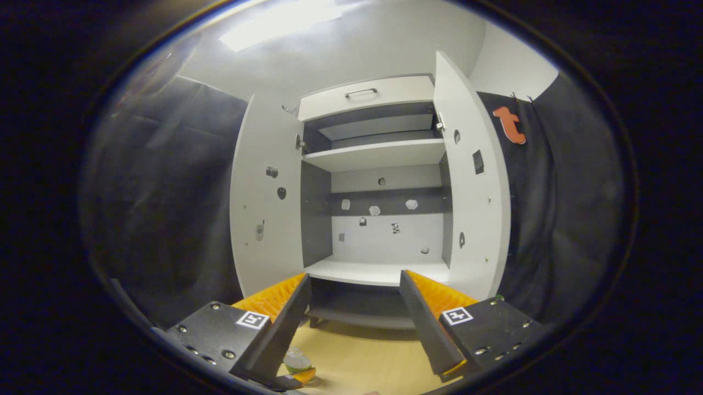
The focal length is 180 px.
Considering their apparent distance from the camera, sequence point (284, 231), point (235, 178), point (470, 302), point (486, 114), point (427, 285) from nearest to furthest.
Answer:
point (470, 302) < point (427, 285) < point (486, 114) < point (235, 178) < point (284, 231)

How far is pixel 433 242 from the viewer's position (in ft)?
2.327

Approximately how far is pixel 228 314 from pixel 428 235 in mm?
782

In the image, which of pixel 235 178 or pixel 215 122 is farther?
pixel 215 122

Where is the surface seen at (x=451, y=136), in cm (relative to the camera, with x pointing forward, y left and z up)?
(36.2, -24.6, 18.3)

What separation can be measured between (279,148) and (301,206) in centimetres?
23.7

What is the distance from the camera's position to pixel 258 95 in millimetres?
330

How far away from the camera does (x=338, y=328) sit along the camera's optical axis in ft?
1.716

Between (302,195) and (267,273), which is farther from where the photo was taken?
(302,195)

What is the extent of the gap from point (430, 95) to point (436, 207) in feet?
1.693

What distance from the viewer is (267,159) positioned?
1.322 feet

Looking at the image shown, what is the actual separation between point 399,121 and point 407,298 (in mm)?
694

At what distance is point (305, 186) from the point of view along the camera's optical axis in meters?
0.609

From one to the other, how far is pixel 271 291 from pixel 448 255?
2.086 feet

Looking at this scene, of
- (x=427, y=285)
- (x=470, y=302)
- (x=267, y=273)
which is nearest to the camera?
(x=470, y=302)

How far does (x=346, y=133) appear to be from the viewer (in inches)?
29.31

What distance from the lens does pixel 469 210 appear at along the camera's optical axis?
0.951ft

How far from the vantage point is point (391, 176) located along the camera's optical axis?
78.0cm

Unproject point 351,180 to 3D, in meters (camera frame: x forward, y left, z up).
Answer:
(0.834, 0.003, 0.113)

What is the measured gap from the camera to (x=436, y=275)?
51.7cm

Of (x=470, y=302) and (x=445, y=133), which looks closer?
(x=470, y=302)

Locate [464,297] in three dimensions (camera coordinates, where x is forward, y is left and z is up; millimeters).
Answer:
(82, -74, -72)

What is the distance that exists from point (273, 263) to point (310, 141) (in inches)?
19.74
